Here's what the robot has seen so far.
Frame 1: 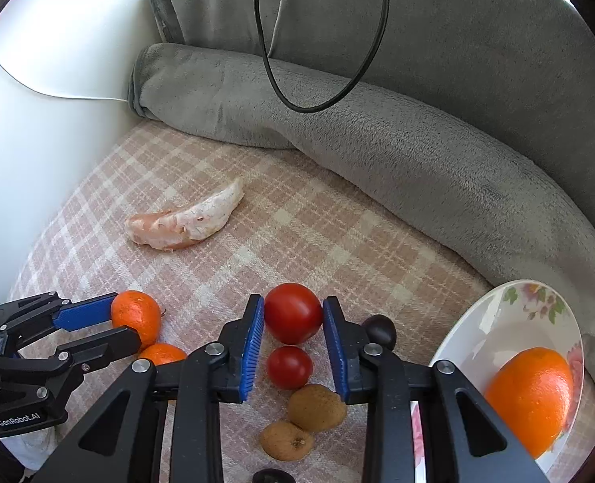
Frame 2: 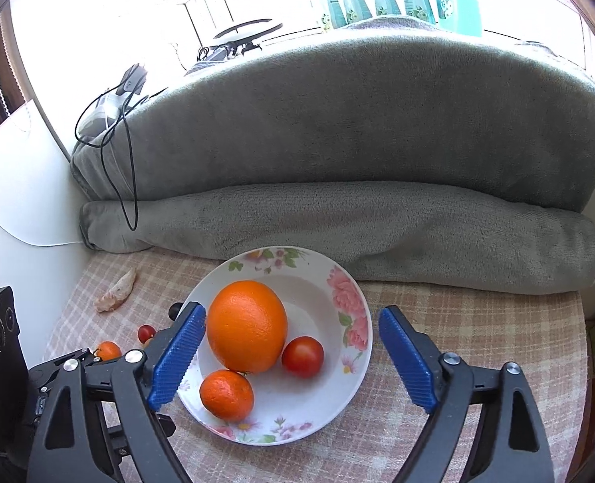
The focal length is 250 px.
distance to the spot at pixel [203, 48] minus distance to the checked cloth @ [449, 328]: 23.6 cm
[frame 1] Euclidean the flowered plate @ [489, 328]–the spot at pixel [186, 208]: 21.3 cm
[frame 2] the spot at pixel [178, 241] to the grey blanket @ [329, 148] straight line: 22.4 cm
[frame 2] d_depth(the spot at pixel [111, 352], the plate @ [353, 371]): 6.4 cm
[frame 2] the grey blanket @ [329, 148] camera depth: 19.7 cm
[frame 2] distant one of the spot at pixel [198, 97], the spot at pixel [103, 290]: the spot at pixel [103, 290]
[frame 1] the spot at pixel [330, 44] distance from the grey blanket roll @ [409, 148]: 10.4 cm
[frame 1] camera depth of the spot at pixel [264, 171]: 19.7 cm
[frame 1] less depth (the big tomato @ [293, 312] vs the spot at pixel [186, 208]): the big tomato @ [293, 312]
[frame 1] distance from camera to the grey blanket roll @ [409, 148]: 12.8 cm
